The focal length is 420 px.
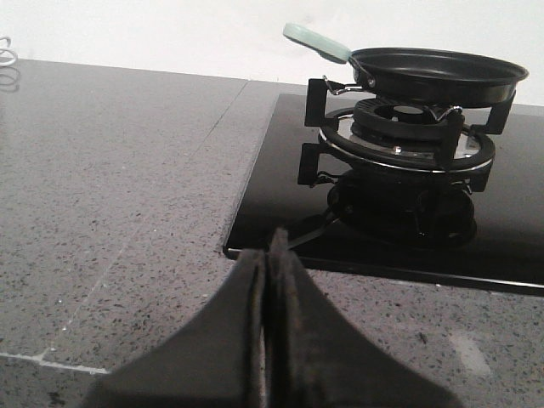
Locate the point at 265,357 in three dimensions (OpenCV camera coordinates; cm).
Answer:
(-0.2, 4.3, 10.4)

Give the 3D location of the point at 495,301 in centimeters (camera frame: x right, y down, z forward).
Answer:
(12.4, 6.5, 23.4)

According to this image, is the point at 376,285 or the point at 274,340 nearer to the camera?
the point at 274,340

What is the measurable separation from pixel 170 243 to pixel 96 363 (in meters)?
0.092

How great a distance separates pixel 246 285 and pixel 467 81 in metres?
0.314

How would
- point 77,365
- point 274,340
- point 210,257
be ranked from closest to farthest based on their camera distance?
point 274,340
point 77,365
point 210,257

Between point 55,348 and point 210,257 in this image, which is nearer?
point 55,348

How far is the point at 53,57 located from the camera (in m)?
0.722

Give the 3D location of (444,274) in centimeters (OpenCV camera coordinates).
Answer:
(10.2, 5.3, 24.8)

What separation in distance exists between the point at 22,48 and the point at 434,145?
694 millimetres

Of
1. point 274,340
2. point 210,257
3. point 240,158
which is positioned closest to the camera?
point 274,340

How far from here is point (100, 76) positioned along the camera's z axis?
25.83 inches

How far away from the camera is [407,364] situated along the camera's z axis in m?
0.191

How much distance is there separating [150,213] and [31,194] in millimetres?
93

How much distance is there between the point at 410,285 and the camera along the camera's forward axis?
24.1 centimetres

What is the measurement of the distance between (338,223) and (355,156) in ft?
0.399

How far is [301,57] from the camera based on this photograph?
0.688 meters

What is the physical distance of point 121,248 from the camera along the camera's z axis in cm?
25.5

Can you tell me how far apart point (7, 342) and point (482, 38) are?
0.705 meters

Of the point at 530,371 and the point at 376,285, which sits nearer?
the point at 530,371

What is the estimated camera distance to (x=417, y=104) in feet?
1.190

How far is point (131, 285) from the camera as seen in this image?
0.740 feet

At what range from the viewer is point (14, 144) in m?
0.391
